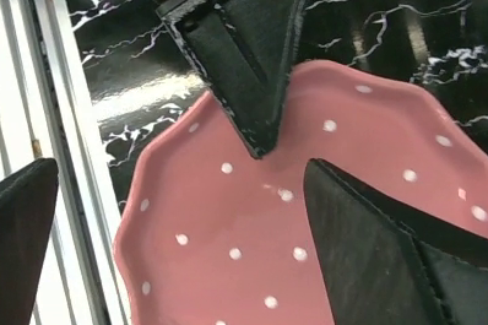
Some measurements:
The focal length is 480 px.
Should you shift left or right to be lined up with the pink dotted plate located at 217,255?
right
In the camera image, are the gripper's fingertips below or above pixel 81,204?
above
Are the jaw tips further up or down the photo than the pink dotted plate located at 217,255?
up
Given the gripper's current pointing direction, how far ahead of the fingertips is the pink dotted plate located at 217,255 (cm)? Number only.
2.9
